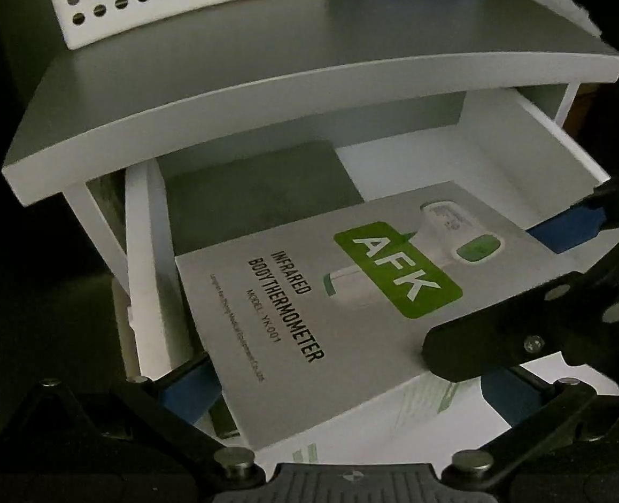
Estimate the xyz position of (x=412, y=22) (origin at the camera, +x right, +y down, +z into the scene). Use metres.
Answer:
(0.058, -0.138, 0.208)

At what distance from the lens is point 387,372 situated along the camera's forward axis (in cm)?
12.0

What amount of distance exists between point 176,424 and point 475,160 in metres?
0.350

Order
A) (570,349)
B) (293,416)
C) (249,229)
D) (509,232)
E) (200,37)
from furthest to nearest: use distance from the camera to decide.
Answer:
(249,229) > (200,37) > (509,232) > (293,416) > (570,349)

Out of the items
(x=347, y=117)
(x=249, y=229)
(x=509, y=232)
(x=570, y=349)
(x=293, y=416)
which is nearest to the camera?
(x=570, y=349)

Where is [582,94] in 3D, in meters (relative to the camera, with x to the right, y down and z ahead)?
(0.619, -0.373, 0.720)

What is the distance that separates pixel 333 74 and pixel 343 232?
73 mm

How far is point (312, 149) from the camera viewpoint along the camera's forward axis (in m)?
0.344

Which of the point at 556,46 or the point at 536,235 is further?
the point at 556,46

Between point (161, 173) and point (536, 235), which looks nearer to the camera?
point (536, 235)

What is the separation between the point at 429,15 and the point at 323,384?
228 mm

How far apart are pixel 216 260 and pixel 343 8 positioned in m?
0.177

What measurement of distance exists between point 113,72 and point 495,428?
299 millimetres

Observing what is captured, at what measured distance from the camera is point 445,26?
8.16 inches

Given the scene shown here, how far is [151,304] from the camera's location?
0.187m

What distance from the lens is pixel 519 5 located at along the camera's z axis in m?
0.255

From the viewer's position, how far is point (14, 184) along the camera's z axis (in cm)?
14.9

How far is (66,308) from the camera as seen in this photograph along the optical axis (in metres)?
0.513

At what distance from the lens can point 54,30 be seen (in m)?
0.429

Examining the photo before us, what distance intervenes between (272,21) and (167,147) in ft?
0.345

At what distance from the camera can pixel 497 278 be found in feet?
0.493

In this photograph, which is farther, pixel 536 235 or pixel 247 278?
pixel 536 235

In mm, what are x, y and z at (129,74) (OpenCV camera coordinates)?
(-96, -91, 180)
